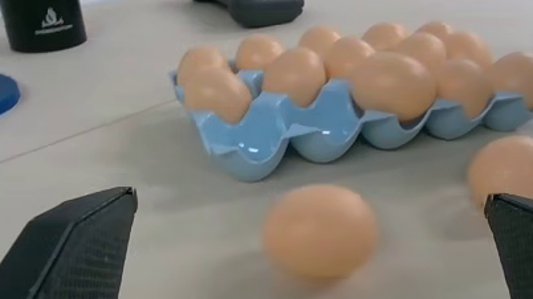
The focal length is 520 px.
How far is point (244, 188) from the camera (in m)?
0.302
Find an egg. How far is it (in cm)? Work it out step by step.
Position in the image: (389, 81)
Edge pixels: (351, 71), (434, 99)
Span in the image = √((434 − 351)² + (99 − 71)²) = 88 px
Physical span ≈ 5.2 cm
Distance = focal length × physical span / span in the image = 520 × 5.2 / 88 = 30.7 cm
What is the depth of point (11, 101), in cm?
41.9
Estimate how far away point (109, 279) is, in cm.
8.9
